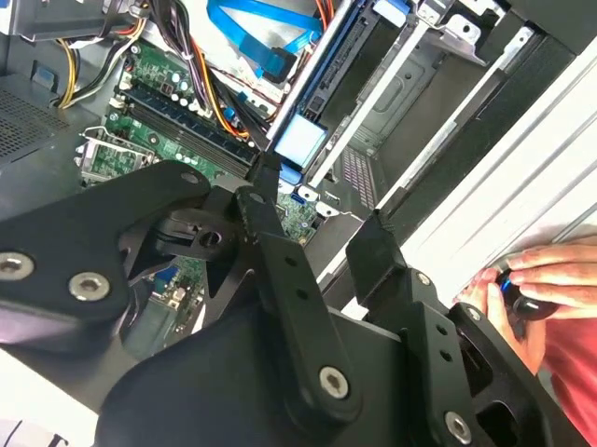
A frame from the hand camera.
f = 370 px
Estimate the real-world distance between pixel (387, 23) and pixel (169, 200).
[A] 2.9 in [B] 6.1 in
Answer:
[B] 6.1 in
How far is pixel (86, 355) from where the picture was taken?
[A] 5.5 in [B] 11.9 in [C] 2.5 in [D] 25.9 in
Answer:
[C] 2.5 in
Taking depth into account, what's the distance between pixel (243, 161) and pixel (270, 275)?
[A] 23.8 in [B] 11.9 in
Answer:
[B] 11.9 in
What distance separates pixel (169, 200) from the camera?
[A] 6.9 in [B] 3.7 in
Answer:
[B] 3.7 in
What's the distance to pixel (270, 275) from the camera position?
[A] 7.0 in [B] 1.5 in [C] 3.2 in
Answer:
[C] 3.2 in
